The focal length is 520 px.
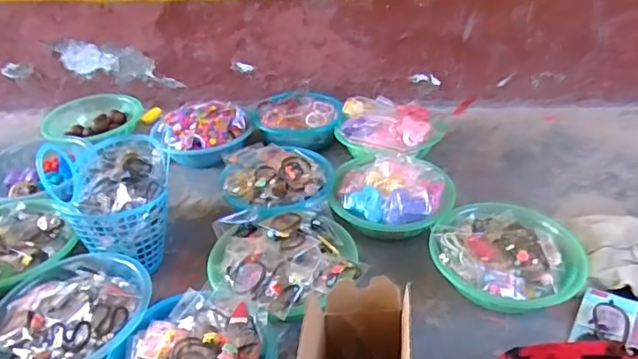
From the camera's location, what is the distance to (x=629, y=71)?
1371mm

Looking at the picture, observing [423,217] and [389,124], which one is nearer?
[423,217]

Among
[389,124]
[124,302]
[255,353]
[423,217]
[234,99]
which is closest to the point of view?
[255,353]

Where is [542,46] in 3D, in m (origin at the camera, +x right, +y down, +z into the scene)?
(0.575, -0.344, 1.350)

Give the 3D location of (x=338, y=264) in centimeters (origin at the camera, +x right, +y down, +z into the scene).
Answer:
(3.2, 13.6, 84.1)

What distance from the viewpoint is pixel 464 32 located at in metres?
1.324

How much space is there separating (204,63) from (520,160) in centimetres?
83.2

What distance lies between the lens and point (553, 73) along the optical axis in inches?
54.64

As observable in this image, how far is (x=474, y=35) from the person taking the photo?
1.332 meters

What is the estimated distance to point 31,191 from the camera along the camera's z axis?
3.674ft

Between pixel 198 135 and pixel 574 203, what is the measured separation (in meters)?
0.811

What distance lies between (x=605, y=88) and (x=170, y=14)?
115.6cm

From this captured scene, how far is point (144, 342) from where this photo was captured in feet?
2.365

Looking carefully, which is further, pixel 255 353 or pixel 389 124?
pixel 389 124

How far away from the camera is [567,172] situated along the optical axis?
116.6 centimetres

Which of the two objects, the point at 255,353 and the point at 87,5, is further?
the point at 87,5

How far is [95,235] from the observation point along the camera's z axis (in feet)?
2.864

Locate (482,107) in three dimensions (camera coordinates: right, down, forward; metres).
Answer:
(0.434, -0.192, 1.391)

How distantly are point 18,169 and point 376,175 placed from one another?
83.8 centimetres

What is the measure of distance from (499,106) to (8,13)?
124.8 centimetres

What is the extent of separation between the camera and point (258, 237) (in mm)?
898

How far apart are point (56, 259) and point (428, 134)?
2.501 feet

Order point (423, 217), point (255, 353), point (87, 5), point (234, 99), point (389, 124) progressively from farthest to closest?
point (234, 99) > point (87, 5) > point (389, 124) > point (423, 217) > point (255, 353)
